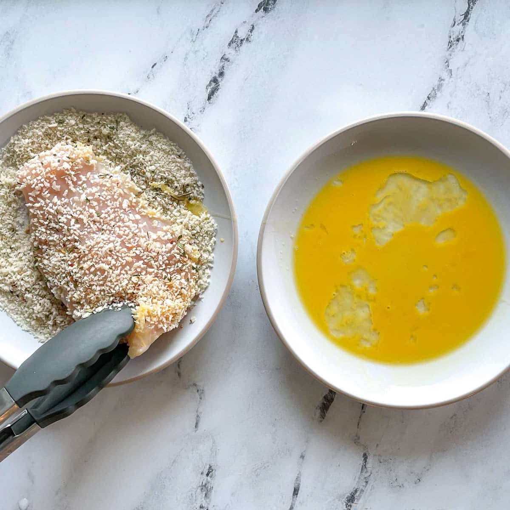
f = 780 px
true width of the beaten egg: 150 millimetres
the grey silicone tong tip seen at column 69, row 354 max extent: 91 millimetres
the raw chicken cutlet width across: 85 millimetres
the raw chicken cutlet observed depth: 520 millimetres
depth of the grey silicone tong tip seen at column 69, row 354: 480 millimetres
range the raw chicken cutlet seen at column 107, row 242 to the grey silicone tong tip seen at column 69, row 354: 82 millimetres
